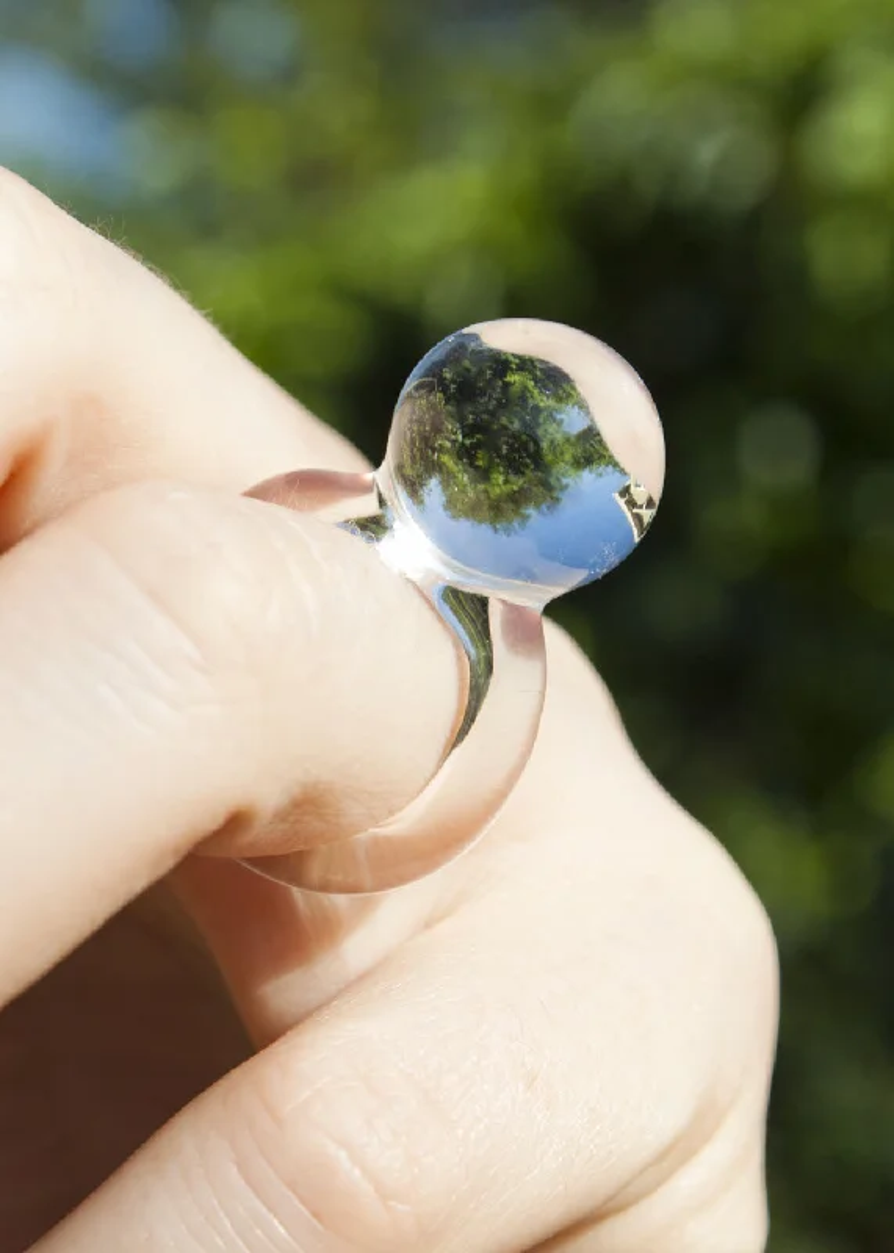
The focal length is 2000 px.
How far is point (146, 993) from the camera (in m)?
0.161
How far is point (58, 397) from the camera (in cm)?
13.3
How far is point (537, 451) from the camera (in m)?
0.108
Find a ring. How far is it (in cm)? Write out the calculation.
Location: (486, 555)
Edge pixels: (387, 888), (556, 324)
Size in the image = √((556 - 387)² + (888 - 324)²) = 589 px
Real size ≈ 3.3 cm
Distance from the camera = focal length · real size / size in the image = 2000 · 3.3 / 589 = 11.2 cm
